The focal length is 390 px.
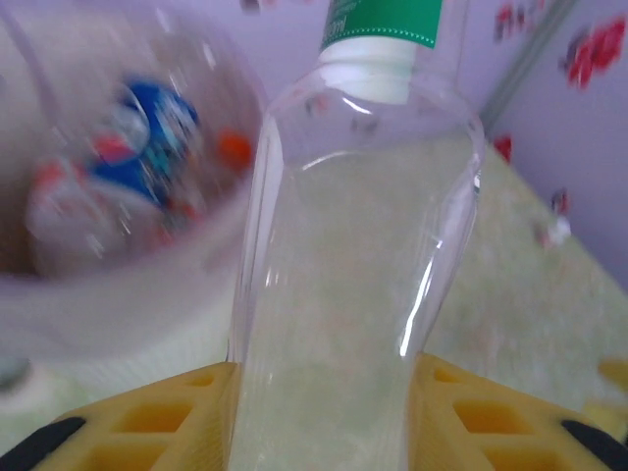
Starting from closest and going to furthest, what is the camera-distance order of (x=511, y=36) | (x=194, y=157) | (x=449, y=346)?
1. (x=194, y=157)
2. (x=449, y=346)
3. (x=511, y=36)

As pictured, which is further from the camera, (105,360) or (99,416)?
(105,360)

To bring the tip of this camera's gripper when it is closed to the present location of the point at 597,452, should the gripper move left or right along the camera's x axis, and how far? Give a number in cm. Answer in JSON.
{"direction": "right", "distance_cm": 4.0}

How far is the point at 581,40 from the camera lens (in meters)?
0.674

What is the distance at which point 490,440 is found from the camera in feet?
0.192

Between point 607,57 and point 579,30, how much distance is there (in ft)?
0.235

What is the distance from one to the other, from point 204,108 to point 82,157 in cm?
11.8

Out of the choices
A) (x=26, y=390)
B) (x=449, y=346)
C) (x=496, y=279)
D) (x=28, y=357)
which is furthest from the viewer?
(x=496, y=279)

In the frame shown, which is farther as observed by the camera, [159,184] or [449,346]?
[449,346]

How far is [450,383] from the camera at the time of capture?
3.05 inches

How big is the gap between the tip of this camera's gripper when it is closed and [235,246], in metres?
0.146

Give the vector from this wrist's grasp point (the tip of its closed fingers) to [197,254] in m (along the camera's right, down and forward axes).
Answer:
(-0.065, -0.019, 0.117)

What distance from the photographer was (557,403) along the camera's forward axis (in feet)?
1.681

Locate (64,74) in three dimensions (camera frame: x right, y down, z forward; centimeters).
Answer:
(-21.5, -13.8, 32.8)

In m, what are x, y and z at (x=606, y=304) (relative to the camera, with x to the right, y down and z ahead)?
(0.480, 0.114, 0.625)

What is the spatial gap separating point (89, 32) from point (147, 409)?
35.0 cm

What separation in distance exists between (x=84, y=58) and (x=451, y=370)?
14.89 inches

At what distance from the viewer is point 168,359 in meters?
0.336

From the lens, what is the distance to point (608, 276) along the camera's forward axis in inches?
26.14

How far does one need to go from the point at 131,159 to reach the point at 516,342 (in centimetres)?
55.3

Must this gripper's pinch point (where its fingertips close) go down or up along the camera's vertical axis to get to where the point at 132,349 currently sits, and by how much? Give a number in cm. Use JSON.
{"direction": "down", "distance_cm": 3.7}

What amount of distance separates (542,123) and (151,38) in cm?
75.1

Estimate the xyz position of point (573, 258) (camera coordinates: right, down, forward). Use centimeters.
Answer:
(45.7, 4.1, 67.3)

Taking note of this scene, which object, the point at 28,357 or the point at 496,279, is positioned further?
the point at 496,279

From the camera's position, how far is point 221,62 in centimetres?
31.8

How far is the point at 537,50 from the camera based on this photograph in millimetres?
729

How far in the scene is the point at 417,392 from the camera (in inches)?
2.90
